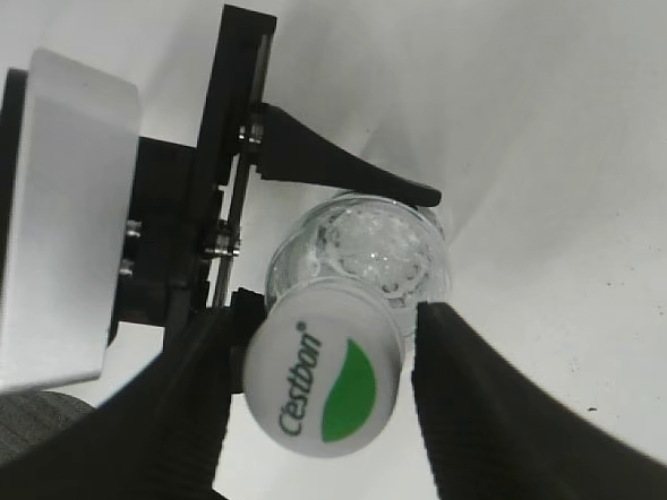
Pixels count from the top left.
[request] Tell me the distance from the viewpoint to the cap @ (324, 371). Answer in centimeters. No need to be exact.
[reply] 11 centimeters
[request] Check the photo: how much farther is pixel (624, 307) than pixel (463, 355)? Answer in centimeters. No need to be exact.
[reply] 18 centimeters
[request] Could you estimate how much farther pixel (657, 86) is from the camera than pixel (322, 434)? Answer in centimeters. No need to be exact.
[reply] 13 centimeters
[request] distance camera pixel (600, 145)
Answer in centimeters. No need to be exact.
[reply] 26 centimeters
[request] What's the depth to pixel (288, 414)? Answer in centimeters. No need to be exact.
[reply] 11 centimeters
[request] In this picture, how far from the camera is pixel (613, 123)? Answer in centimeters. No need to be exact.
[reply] 25 centimeters
